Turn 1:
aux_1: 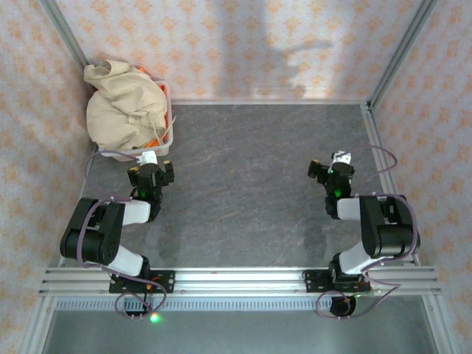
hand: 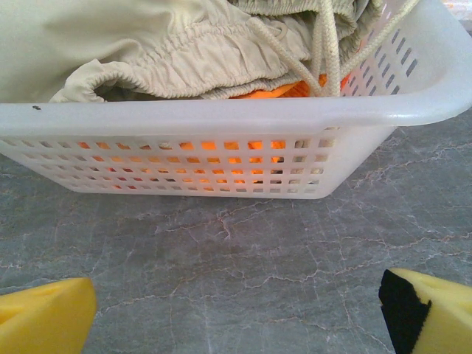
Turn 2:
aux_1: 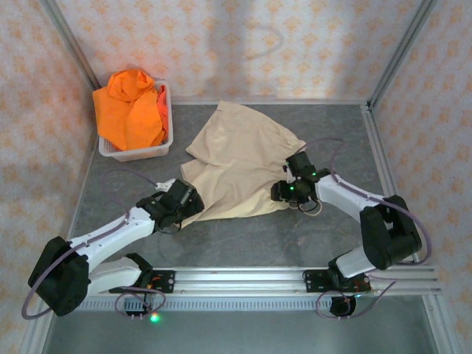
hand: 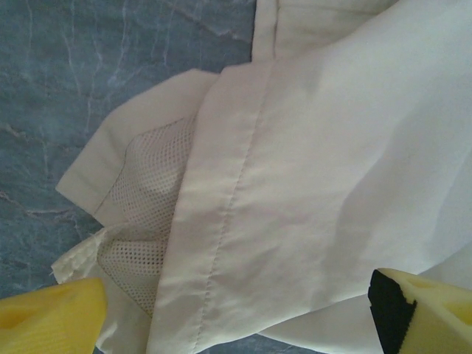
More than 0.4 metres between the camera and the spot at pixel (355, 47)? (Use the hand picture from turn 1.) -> No.
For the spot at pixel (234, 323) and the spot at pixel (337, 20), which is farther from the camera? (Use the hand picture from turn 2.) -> The spot at pixel (337, 20).
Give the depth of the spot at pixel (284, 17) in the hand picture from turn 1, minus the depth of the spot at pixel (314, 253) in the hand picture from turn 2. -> 0.03 metres.
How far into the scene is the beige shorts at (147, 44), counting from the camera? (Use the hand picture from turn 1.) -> About 0.15 metres.
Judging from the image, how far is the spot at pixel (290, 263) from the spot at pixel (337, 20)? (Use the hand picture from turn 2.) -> About 0.13 metres.
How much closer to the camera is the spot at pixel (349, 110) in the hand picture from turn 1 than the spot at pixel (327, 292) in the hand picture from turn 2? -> 0.04 metres.
